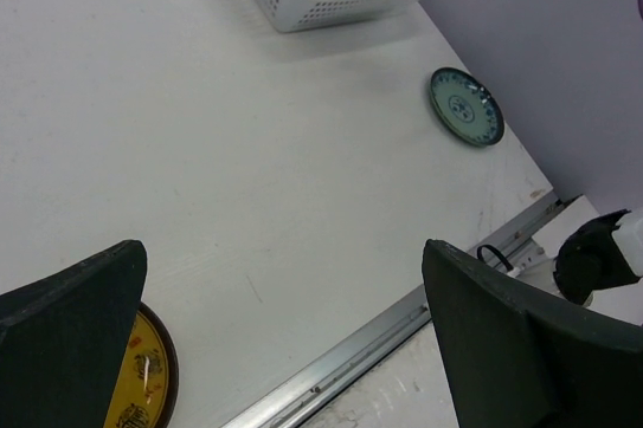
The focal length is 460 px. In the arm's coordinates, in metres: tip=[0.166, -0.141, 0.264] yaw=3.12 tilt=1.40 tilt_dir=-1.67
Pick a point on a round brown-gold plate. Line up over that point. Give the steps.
Round brown-gold plate: at (143, 402)
Where the gripper would land: (144, 368)
Gap right in the picture ≈ 0.003 m
Gap up in the picture ≈ -0.025 m
Picture right, in the arm's axes = (cos(yaw), sin(yaw)) = (cos(3.12), sin(3.12)) = (-1.000, 0.022)
Picture up, in the arm's axes = (-sin(yaw), cos(yaw)) = (-0.022, -1.000)
Move = gap right · picture right + gap up · picture up = 0.003 · (-1.000, 0.022) + (-0.025) · (-0.022, -1.000) = (-0.002, 0.025) m
New position = tip + move = (0.166, -0.141) + (-0.002, 0.025) = (0.164, -0.116) m
Length of the move = √((-0.002)² + 0.025²) = 0.025 m
Already lined up (within 0.02 m)? 0.025 ≥ 0.02, so no
